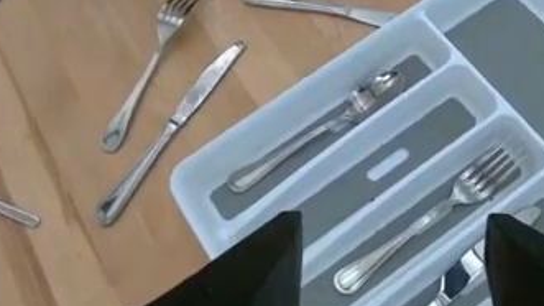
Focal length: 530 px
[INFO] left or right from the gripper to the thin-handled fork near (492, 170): right
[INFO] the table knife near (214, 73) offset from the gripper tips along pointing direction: 41.2 cm
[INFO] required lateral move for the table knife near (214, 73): left
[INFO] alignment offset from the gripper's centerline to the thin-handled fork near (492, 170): 11.2 cm right, 12.8 cm down
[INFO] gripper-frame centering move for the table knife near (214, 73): 14.0 cm left, 6.6 cm down
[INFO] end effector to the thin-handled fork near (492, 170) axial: 32.0 cm
